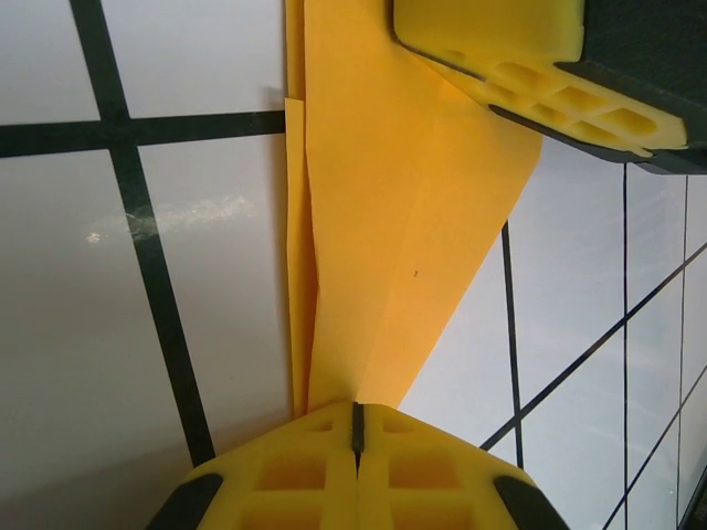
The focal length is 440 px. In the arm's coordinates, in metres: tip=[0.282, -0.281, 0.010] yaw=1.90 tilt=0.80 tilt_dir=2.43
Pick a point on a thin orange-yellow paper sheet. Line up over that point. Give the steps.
Thin orange-yellow paper sheet: at (415, 173)
Going straight down, the gripper lands at: (345, 420)
Gap right in the image ~ 0.019 m
Gap up in the image ~ 0.056 m
Image right, in the arm's axes = (cos(yaw), sin(yaw)) = (cos(1.90), sin(1.90)) = (-0.323, 0.946)
Image up, in the arm's axes = (-sin(yaw), cos(yaw)) = (-0.946, -0.323)
Move = gap right * image right + gap up * image up = 0.019 * (-0.323, 0.946) + 0.056 * (-0.946, -0.323) = (-0.059, 0.000) m
New position = tip + move = (0.282, -0.281) + (-0.059, 0.000) = (0.223, -0.281) m
Distance to move = sqrt((-0.059)**2 + 0.000**2) = 0.059 m
Lined up already (within 0.02 m)? 0.059 >= 0.02, so no
